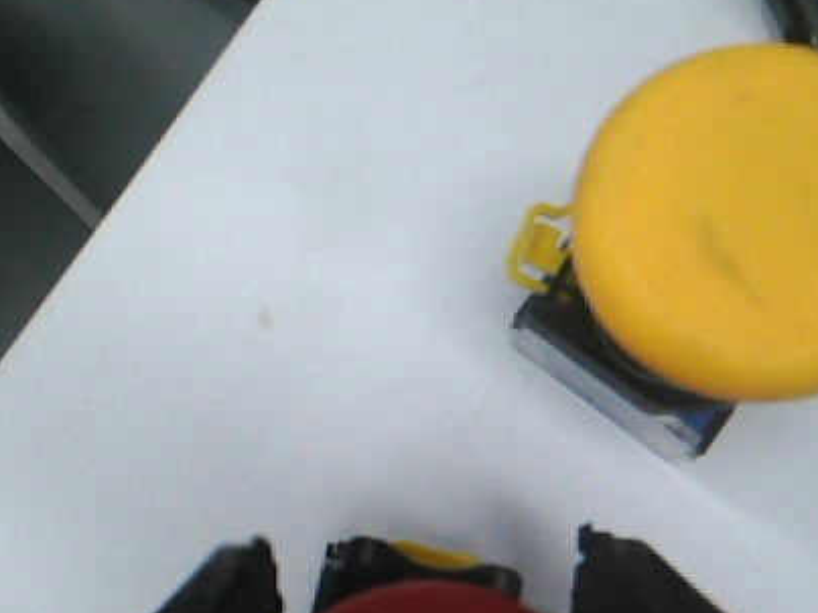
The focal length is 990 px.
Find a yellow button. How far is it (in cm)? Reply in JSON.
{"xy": [760, 203], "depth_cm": 10.2}
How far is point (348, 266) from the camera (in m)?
0.180
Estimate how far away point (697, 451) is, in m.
0.155
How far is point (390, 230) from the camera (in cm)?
18.0
